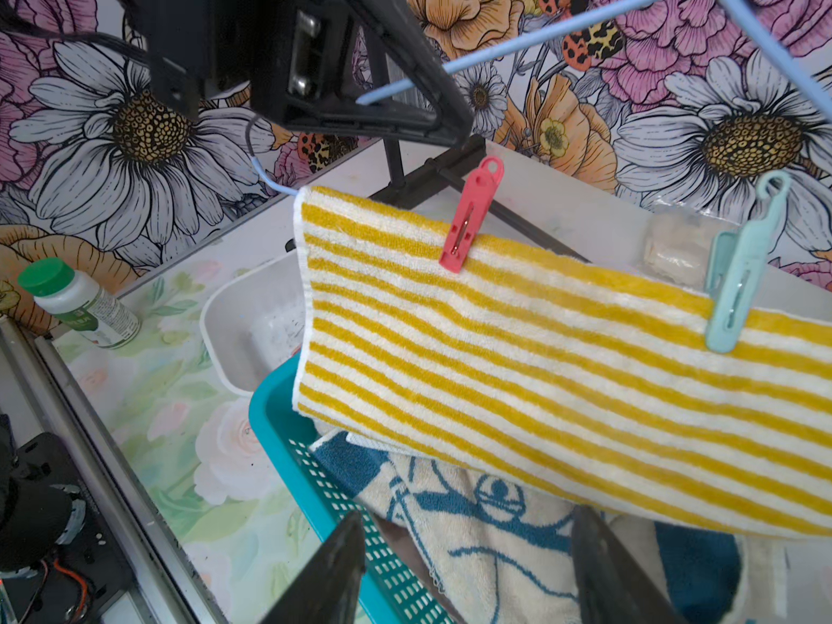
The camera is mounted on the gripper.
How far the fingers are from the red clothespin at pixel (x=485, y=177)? The red clothespin at pixel (x=485, y=177) is 12.3 centimeters away.
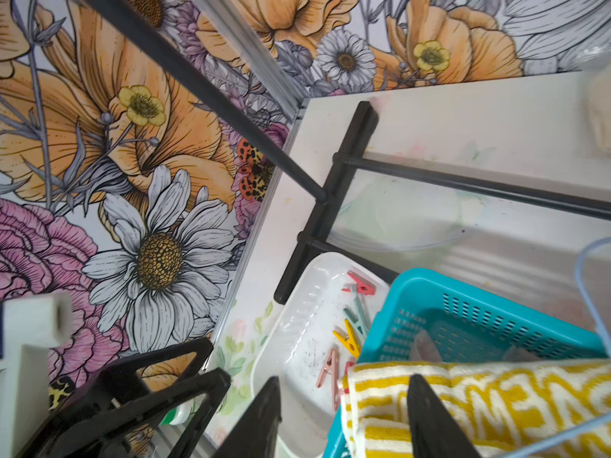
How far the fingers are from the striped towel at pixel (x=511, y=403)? The striped towel at pixel (x=511, y=403) is 18.7 centimeters away.
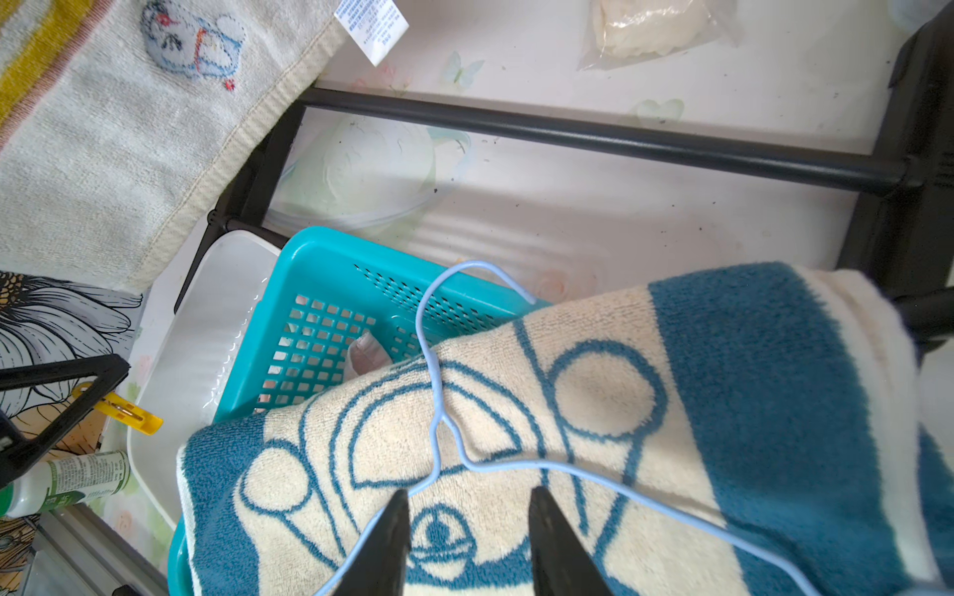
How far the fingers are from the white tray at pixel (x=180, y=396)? The white tray at pixel (x=180, y=396) is 40.6 centimeters away.
